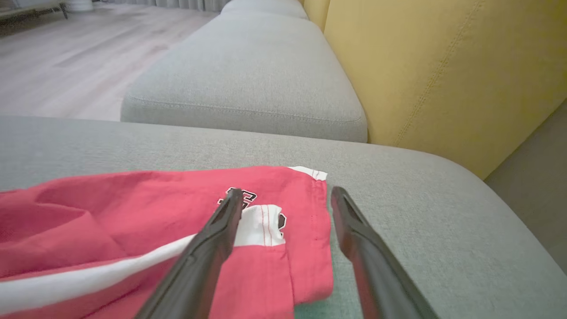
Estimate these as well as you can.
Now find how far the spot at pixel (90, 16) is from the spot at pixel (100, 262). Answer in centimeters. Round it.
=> about 318 cm
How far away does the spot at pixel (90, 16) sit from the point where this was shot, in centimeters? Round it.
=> about 209 cm
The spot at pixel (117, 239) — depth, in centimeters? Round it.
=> about 15 cm
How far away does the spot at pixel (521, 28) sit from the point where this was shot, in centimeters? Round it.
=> about 30 cm
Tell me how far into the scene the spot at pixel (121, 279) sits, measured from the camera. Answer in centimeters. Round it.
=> about 12 cm
